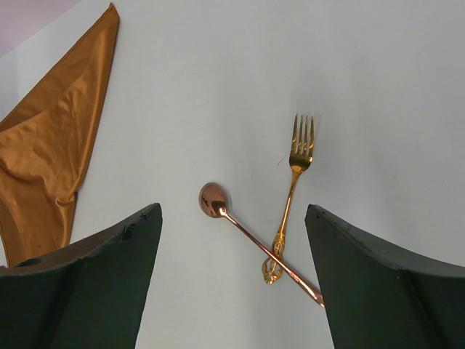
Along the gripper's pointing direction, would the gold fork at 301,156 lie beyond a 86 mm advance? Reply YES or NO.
YES

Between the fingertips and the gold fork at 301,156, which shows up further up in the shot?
The gold fork at 301,156

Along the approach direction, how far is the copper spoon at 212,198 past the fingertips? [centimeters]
13.7 cm

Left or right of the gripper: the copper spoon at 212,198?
Left

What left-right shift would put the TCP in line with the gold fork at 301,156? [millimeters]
Right 78 mm

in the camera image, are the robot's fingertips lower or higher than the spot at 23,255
Higher

